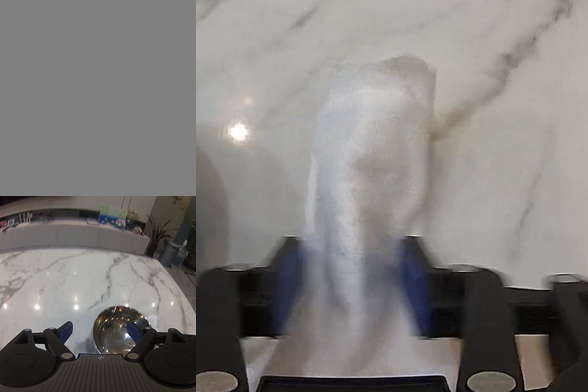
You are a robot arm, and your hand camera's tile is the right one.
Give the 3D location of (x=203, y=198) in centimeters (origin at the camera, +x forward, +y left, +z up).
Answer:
(19.1, 8.0, -0.3)

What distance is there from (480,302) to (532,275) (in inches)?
3.53

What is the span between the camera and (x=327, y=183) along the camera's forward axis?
0.471ft

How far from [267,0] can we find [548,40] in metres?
0.158

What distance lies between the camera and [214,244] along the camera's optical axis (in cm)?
18.1

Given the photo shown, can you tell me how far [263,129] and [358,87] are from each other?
72 millimetres

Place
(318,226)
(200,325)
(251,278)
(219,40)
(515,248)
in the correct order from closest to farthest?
(200,325)
(251,278)
(318,226)
(515,248)
(219,40)

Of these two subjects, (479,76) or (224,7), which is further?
(224,7)

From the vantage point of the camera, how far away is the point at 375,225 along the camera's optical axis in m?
0.142

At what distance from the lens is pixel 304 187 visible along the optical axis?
19.1 cm

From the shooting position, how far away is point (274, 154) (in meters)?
0.199

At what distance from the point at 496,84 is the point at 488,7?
0.054m

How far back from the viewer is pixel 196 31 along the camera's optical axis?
24.1cm

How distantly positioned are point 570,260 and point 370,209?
8.1cm

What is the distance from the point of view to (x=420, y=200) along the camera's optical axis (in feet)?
0.501

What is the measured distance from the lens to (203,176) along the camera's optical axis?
0.196 metres

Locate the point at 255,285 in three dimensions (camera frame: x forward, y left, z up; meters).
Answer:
(0.091, 0.027, -0.018)

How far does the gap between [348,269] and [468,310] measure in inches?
2.38

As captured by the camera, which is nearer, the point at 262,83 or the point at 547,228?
the point at 547,228

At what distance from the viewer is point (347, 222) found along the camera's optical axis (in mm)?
138

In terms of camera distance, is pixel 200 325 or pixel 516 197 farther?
pixel 516 197

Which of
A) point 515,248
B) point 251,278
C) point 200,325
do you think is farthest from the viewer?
point 515,248

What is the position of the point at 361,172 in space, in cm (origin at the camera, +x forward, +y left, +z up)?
(14.1, 0.9, 0.7)
